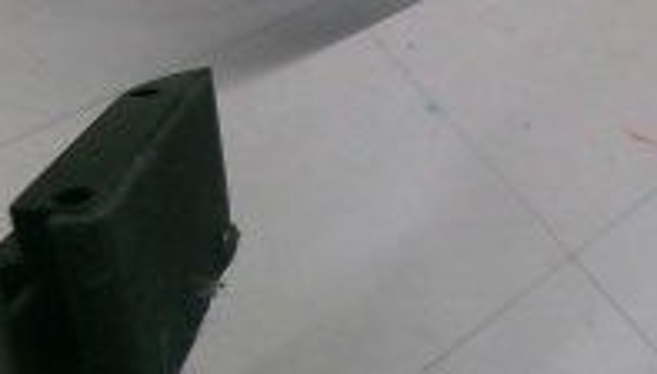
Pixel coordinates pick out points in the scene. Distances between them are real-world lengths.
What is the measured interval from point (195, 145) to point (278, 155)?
0.232ft

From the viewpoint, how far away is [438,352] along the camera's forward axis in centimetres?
14.9

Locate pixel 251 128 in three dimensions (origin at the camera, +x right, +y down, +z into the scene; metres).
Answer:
(-0.017, -0.014, 0.174)

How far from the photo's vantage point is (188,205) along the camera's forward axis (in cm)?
9.6

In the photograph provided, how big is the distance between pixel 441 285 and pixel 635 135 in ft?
0.225

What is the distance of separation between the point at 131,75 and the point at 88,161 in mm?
100

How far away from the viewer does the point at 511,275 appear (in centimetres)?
15.8

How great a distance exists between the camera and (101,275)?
7.7 centimetres

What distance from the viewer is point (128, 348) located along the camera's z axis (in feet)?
0.262

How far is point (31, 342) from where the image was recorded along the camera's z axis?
3.08 inches

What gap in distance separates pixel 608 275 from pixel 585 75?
0.192ft

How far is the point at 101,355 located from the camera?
0.262 feet

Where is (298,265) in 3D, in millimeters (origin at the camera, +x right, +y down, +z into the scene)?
(-6, 17, 157)

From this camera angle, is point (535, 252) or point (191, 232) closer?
point (191, 232)

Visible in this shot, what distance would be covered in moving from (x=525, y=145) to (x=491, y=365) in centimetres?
5.7

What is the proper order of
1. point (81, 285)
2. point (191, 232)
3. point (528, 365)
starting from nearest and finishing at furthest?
point (81, 285) → point (191, 232) → point (528, 365)

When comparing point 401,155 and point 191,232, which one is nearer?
point 191,232

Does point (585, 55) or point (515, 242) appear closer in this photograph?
point (515, 242)

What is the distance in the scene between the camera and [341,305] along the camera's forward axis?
153 mm

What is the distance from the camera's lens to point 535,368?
0.147 meters

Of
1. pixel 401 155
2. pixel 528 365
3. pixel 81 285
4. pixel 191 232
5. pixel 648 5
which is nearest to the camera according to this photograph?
pixel 81 285

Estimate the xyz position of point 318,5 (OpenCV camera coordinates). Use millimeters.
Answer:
(-2, -48, 194)

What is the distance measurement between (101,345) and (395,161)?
102 mm
